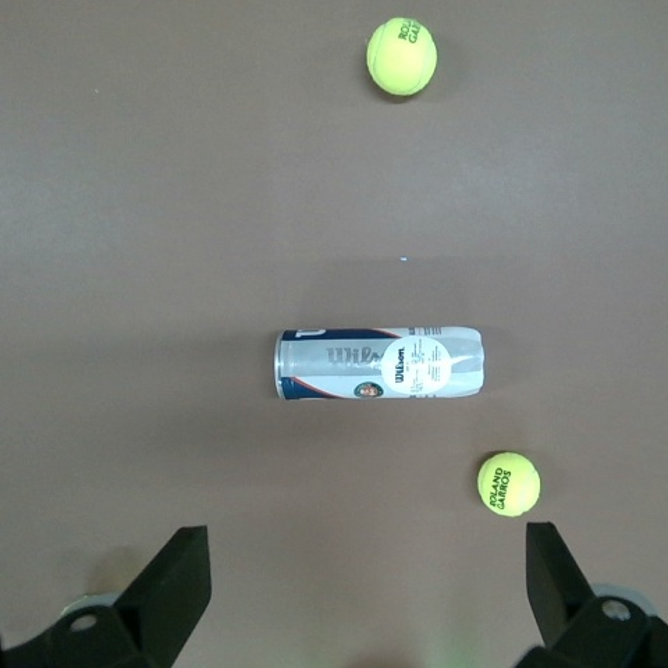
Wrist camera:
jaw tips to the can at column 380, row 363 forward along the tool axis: 37.7 cm
